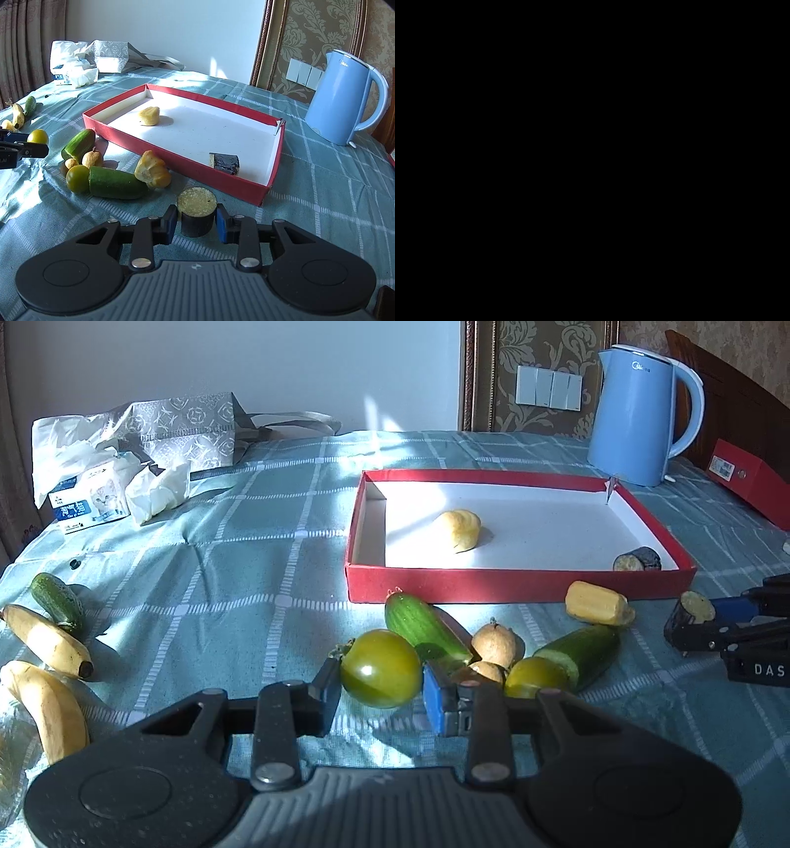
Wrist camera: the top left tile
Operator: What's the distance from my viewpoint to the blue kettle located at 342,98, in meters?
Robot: 0.319 m
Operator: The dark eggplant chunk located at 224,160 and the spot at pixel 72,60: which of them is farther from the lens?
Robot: the spot at pixel 72,60
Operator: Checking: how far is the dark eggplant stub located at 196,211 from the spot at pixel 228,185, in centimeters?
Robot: 8.7 cm
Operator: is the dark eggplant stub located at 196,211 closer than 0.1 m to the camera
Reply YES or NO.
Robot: NO
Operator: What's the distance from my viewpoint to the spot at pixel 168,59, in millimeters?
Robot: 597 mm
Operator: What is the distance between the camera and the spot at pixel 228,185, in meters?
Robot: 0.208 m
